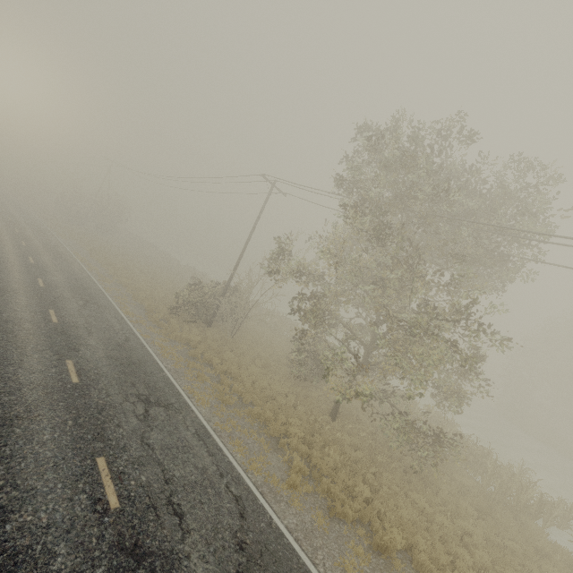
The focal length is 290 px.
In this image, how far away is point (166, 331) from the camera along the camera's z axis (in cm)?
1772

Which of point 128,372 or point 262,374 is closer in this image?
point 128,372

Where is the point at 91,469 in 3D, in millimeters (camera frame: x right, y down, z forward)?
(-4636, 4359, 6820)

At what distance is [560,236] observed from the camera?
876 centimetres

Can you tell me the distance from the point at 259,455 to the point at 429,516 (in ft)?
21.4

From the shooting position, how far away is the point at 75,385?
371 inches

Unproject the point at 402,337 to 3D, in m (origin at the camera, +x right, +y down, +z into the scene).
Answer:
(4.27, 1.90, 10.55)

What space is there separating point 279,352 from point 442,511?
43.8ft

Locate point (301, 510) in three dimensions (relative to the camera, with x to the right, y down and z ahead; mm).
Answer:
(440, 6678, 8531)

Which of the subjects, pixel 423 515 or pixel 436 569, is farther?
pixel 423 515

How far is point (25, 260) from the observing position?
19375mm

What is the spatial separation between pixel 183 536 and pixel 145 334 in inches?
454

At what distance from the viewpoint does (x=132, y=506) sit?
6.38m

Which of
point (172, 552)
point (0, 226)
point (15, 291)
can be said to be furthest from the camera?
point (0, 226)

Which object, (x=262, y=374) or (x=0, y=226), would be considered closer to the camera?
(x=262, y=374)

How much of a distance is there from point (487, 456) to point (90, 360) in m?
20.5

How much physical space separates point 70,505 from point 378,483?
10544 mm

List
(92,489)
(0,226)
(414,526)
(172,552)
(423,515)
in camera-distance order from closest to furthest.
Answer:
1. (172,552)
2. (92,489)
3. (414,526)
4. (423,515)
5. (0,226)

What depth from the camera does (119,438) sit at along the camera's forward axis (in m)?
8.05

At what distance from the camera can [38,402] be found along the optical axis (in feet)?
26.7

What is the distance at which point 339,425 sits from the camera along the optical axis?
14414 mm

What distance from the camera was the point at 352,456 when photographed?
12164 millimetres
